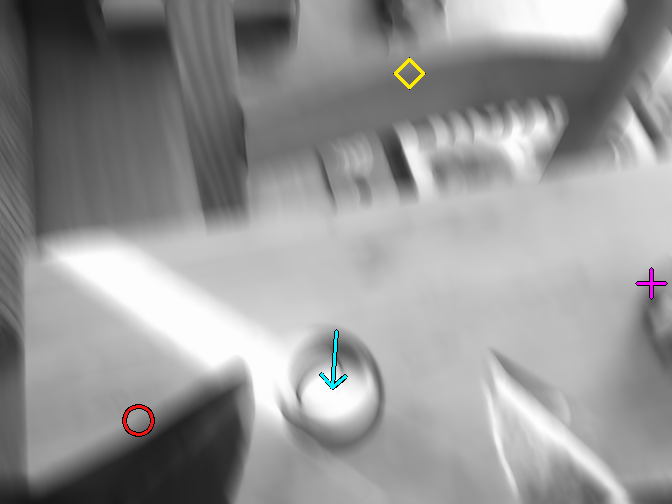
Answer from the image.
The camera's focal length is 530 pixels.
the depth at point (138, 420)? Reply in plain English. I'd say 207 millimetres.
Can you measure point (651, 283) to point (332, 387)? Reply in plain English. ~191 millimetres
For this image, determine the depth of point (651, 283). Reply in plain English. Approximately 272 millimetres.
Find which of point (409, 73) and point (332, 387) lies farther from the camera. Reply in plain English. I'd go with point (409, 73).
